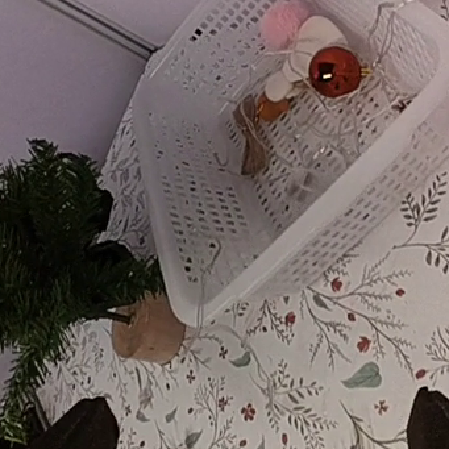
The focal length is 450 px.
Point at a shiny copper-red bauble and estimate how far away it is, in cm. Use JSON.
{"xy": [335, 66], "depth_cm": 37.7}
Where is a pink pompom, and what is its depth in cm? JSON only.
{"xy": [282, 23], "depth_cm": 46.0}
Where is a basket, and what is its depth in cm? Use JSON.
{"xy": [238, 237], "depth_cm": 41.0}
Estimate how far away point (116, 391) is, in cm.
52.7
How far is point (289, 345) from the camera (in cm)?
36.1
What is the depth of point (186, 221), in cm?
39.0
